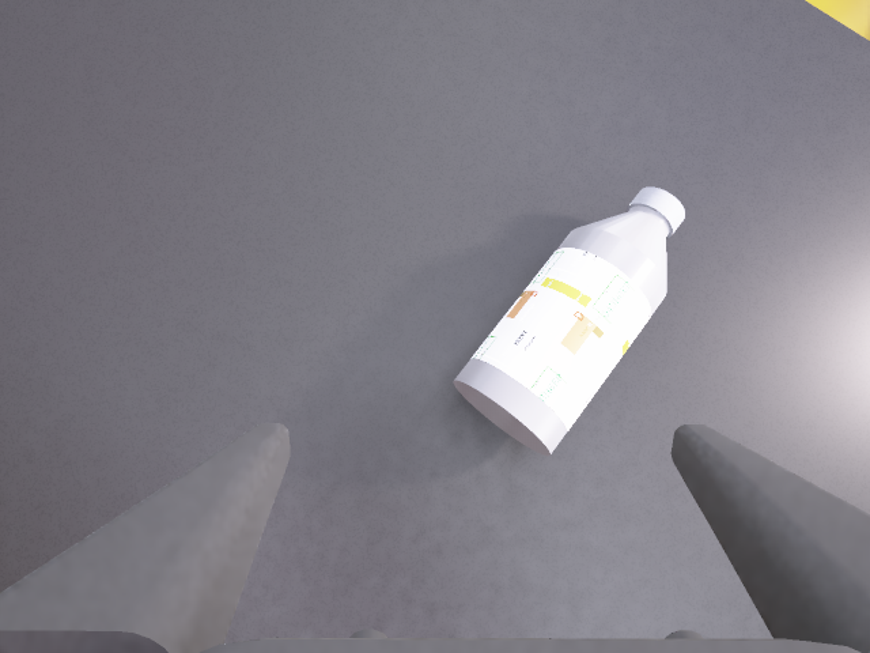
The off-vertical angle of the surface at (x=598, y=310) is 81 degrees.
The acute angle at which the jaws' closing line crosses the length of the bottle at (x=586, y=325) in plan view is 52 degrees.
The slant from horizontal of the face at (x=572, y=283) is 25 degrees.
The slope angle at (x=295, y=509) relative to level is 0 degrees.
